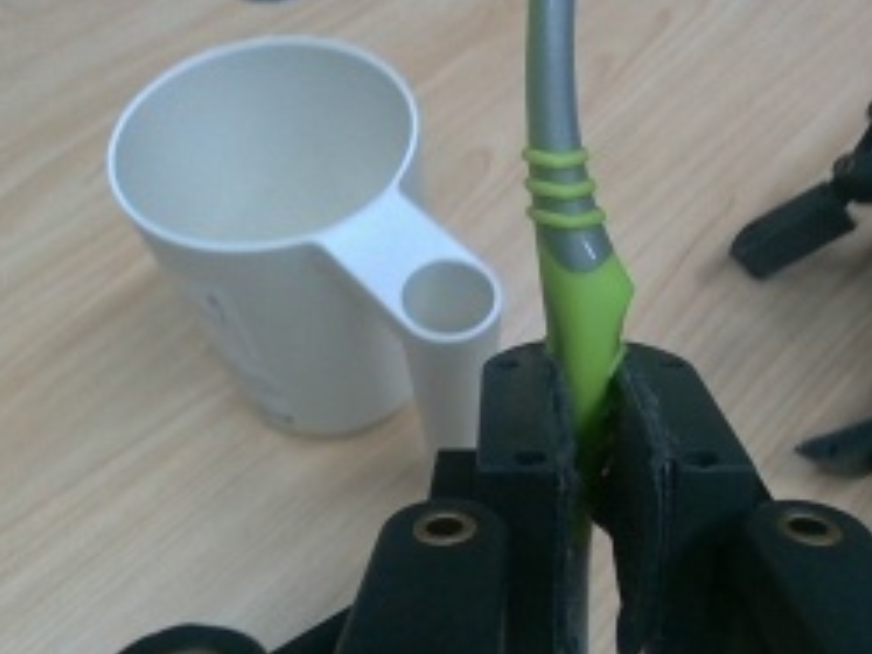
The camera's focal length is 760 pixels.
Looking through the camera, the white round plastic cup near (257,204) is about 23.6 cm away.
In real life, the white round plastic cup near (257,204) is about 11.5 cm long.
